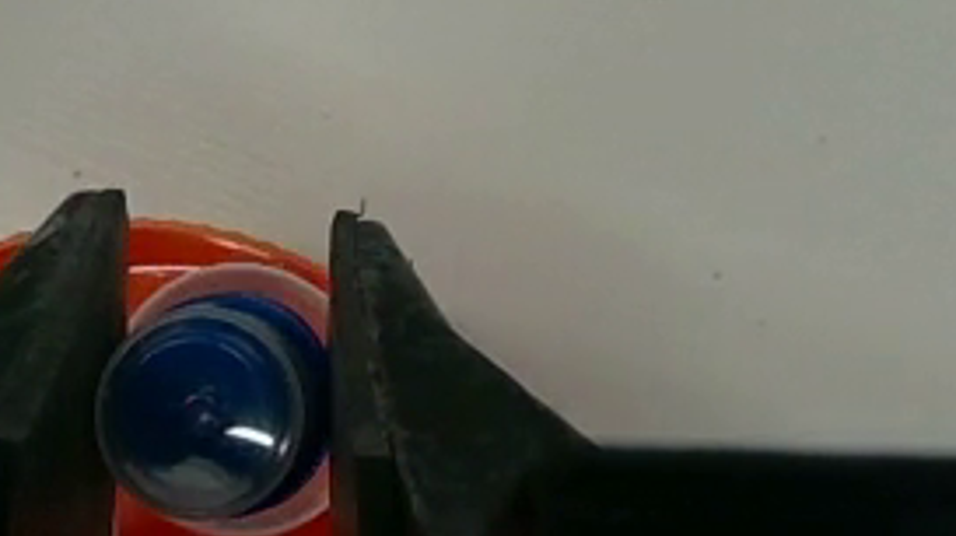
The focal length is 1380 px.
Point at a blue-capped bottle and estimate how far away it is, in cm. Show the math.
Position in the image: (218, 380)
Edge pixels: (213, 268), (213, 530)
Size in the image = 530 - 268 = 262 px
Physical size ≈ 2.3 cm
Distance from the camera = focal length · physical size / size in the image = 1380 · 2.3 / 262 = 12.1 cm
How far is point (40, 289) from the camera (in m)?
0.114
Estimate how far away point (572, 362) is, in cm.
33.8
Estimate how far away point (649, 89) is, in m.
0.352
